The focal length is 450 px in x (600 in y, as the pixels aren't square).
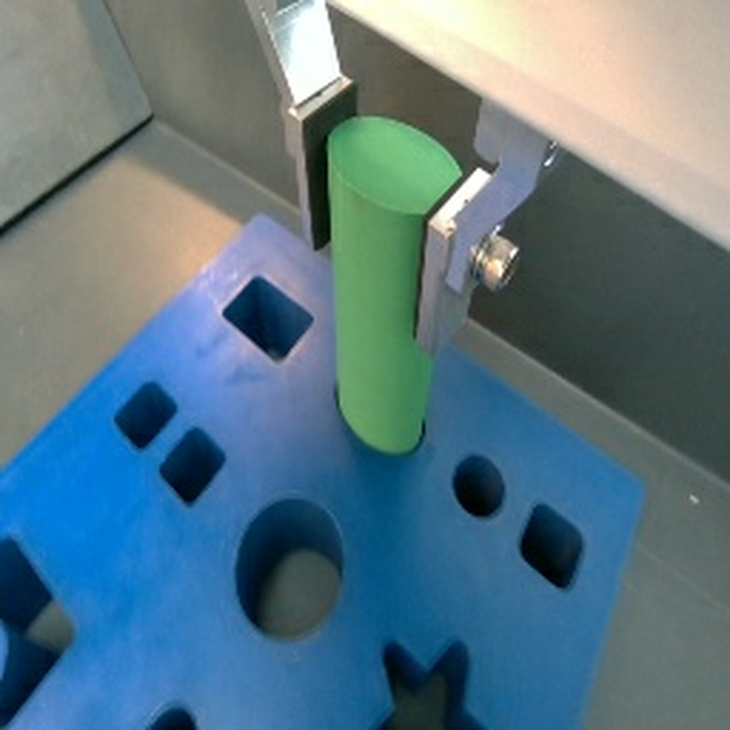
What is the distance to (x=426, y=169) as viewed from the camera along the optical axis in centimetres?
13.0

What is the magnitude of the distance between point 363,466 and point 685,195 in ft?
0.49

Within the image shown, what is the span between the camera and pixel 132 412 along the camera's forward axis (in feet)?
0.70

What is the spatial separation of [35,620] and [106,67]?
13.03 inches

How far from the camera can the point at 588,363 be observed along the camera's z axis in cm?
26.3

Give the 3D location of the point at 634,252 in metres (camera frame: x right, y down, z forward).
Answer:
(0.143, -0.043, 0.227)

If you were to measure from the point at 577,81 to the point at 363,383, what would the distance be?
112mm

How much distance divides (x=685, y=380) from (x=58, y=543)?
0.31 meters

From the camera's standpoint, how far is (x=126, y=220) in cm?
33.7

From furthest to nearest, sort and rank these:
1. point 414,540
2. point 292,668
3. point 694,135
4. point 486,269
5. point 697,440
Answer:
point 697,440
point 414,540
point 292,668
point 486,269
point 694,135

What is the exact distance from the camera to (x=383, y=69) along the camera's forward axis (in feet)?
0.79

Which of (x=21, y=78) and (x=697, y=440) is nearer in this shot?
(x=697, y=440)

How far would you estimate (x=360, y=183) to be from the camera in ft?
0.41

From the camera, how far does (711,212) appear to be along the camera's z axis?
0.202 ft

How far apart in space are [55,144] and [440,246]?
0.37 meters

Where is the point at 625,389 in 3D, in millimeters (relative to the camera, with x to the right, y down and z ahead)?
(156, 11, 256)

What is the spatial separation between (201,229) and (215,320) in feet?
0.41

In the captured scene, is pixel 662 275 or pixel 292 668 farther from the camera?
pixel 662 275

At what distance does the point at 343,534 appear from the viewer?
0.594 ft

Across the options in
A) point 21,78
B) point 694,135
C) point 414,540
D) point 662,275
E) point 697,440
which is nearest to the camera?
point 694,135

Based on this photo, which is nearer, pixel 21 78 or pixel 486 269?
pixel 486 269

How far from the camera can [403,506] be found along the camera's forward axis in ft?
0.61

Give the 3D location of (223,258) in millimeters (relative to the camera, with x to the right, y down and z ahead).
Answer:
(-76, -46, 253)
